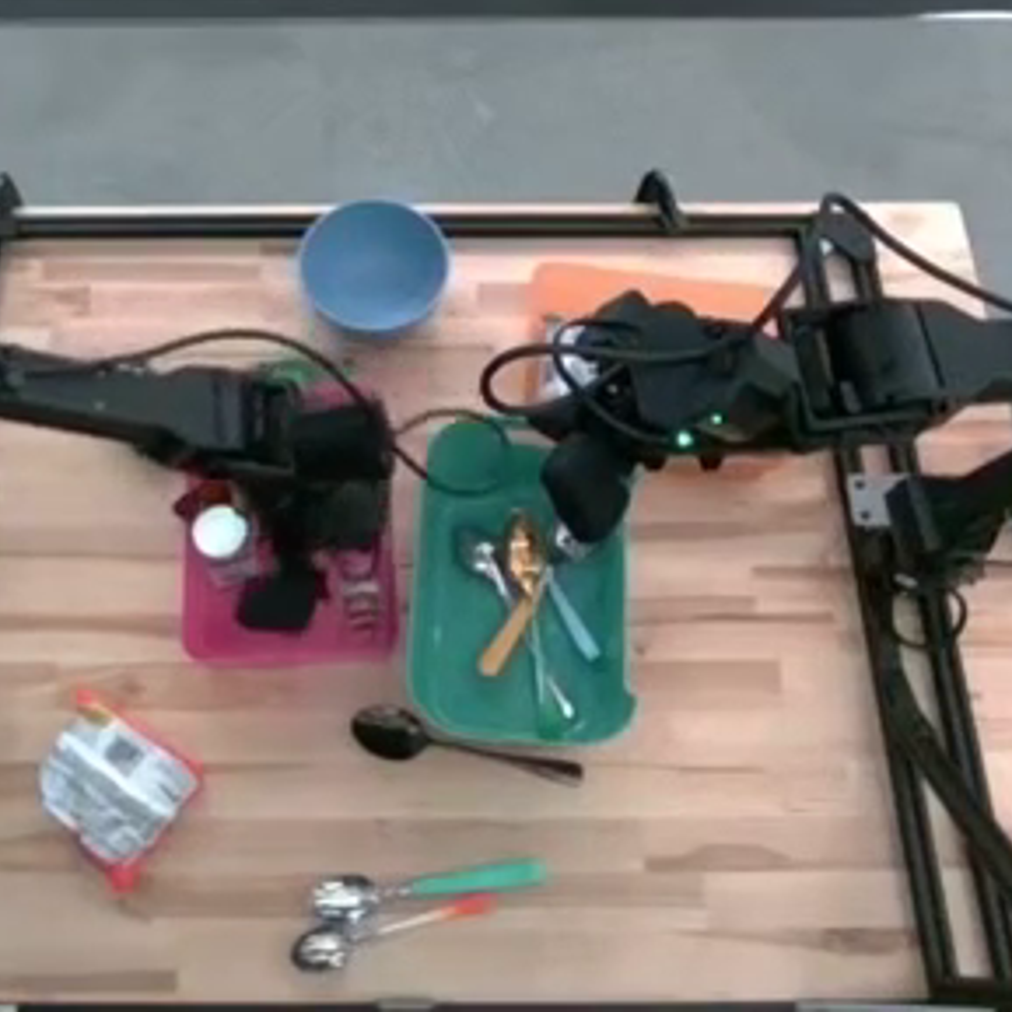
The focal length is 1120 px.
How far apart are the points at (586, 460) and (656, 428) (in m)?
0.05
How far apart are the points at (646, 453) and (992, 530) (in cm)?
35.8
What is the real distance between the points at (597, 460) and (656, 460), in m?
0.06
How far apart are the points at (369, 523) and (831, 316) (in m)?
0.39
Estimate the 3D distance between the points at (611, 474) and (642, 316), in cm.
10.0
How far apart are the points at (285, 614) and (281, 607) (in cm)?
0.7
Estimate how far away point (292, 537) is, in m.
0.90
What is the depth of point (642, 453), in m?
0.71
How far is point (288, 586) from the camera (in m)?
0.88
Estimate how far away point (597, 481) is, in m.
0.68
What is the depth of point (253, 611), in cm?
87.4
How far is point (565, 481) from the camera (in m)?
0.67
